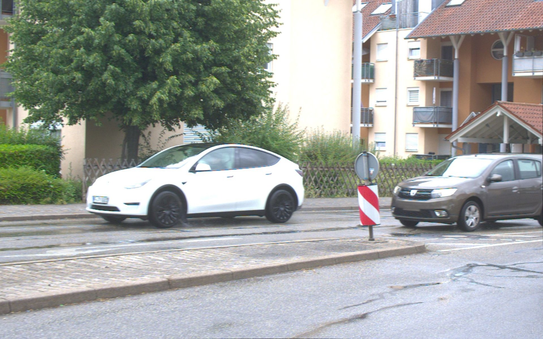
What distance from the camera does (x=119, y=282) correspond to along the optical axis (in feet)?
32.4

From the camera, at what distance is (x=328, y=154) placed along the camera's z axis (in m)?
31.9

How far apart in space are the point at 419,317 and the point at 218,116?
17.6 meters

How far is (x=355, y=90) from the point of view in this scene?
36561mm

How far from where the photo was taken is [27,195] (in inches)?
850

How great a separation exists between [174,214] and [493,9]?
41.5 metres

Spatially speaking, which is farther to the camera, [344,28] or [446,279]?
[344,28]

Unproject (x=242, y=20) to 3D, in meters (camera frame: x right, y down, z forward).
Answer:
(-0.67, -3.56, 23.80)

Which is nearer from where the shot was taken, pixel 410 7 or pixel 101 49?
pixel 101 49

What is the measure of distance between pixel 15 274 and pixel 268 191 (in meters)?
9.70

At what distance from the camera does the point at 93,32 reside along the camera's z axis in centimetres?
2261

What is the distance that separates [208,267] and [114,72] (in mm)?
12263

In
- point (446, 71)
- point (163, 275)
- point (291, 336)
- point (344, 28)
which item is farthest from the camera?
point (446, 71)

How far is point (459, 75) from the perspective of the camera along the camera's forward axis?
5699 cm

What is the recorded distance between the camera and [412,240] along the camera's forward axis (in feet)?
55.1

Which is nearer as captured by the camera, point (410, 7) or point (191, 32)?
point (191, 32)

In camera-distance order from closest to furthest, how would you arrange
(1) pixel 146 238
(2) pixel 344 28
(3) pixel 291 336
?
(3) pixel 291 336
(1) pixel 146 238
(2) pixel 344 28

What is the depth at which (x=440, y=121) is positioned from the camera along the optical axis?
56248 mm

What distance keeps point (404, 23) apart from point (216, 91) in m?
37.8

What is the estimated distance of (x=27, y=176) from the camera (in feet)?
71.6

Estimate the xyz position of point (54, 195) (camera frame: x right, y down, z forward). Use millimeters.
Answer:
(-4888, 668, 21983)

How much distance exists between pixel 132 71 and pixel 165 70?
80cm

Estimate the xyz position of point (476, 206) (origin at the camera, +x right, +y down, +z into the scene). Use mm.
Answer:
(3926, 756, 18406)
